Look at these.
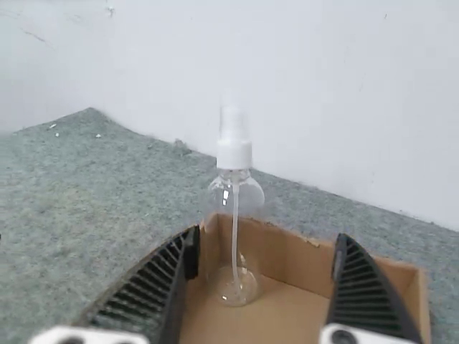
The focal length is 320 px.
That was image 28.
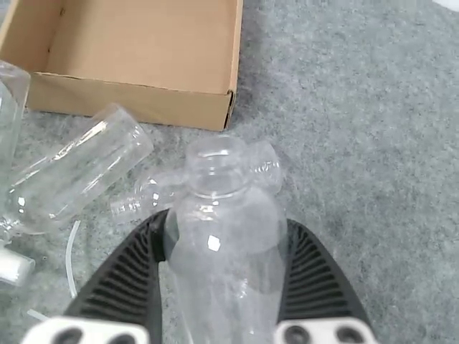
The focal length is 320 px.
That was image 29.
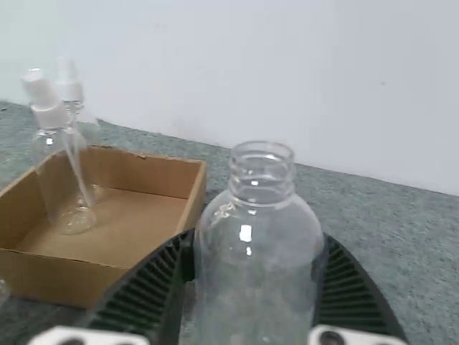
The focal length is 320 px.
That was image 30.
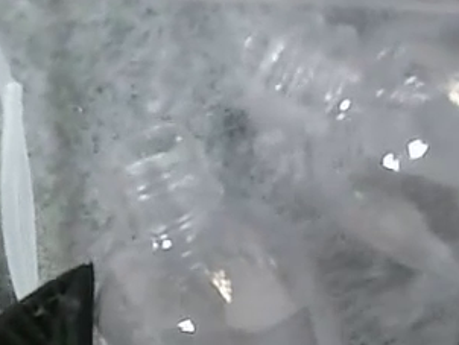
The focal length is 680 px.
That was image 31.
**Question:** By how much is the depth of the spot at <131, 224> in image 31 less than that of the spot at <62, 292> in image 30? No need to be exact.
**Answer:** 95 millimeters

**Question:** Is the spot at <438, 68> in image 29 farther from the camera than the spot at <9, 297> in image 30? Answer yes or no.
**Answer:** Yes

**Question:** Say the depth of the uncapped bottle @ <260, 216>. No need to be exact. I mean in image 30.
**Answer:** Around 106 millimeters

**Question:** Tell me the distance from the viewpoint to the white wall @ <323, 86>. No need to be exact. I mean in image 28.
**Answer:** Around 355 millimeters

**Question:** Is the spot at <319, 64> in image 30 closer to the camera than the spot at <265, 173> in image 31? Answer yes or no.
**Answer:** No

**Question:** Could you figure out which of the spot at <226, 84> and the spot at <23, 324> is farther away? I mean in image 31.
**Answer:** The spot at <226, 84>

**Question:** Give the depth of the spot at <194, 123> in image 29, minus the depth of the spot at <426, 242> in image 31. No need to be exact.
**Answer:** 112 millimeters

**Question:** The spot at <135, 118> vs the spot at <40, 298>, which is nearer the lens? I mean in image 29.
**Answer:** The spot at <40, 298>

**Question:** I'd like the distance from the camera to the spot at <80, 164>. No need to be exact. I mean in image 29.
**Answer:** Around 236 millimeters

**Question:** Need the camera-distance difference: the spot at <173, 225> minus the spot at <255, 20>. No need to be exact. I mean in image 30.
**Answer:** Around -67 millimeters

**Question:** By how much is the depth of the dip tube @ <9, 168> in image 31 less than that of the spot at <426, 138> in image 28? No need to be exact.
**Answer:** 187 millimeters

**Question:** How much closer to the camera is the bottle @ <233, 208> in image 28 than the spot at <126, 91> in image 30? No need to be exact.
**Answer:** 270 millimeters

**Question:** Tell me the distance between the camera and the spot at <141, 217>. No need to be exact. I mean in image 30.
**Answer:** Around 335 millimeters

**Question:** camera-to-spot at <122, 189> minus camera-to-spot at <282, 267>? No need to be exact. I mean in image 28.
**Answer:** Around 137 millimeters

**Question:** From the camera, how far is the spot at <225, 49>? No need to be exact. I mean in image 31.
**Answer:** Around 132 millimeters

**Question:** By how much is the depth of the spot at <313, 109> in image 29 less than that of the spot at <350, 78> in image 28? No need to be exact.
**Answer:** 46 millimeters

